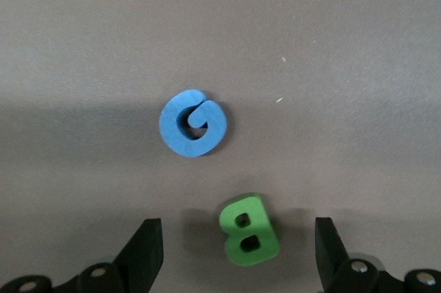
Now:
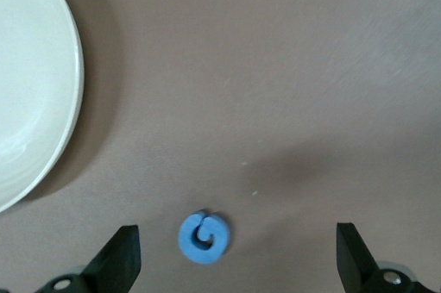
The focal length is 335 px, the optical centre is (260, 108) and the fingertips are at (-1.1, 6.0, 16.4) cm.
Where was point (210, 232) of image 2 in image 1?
[205, 120]
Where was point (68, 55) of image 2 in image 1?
out of view
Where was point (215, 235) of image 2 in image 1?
[209, 126]
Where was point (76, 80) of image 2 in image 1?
out of view
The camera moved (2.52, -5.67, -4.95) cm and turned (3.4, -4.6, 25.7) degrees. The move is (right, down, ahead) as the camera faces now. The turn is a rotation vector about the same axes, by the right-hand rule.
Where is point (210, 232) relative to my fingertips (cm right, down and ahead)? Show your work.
Match in image 1: (205, 120)
Lens distortion: small
Without the rotation = (205, 120) rotated by (-3.4, 4.6, -25.7) degrees = (246, 156)
Parallax in y = 156 - 232 = -76 px
Pixels from centre = 156 - 108 = 48 px
Depth = (focal length * move down - pixels from centre * move ahead) / parallax = (335 * (-5.67) - 48 * (-4.95)) / (-76) = (-1899.45 - (-237.6)) / (-76) = -1661.85 / (-76) = 21.9 cm
Right of the camera = (x - centre x) * depth / focal length = (210 - 260) * 21.9 / 335 = -3.3 cm
Down from the camera = (y - centre y) * depth / focal length = (232 - 108) * 21.9 / 335 = 8.1 cm
Offset = (right, down, depth) - fingertips = (-3.3, 8.1, 21.9) - (-1.1, 6.0, 16.4) = (-2.2, 2.1, 5.5) cm
Between the fingers? no
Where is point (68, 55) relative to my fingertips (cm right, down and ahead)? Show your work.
Match in image 1: out of view, so can't triangulate
Depth by eye ≈ 22.4 cm
Right of the camera = (x - centre x) * depth / focal length = (68 - 260) * 22.4 / 335 = -12.8 cm
Down from the camera = (y - centre y) * depth / focal length = (55 - 108) * 22.4 / 335 = -3.5 cm
Offset = (right, down, depth) - fingertips = (-12.8, -3.5, 22.4) - (-1.1, 6.0, 16.4) = (-11.7, -9.5, 6.0) cm
Between the fingers? no
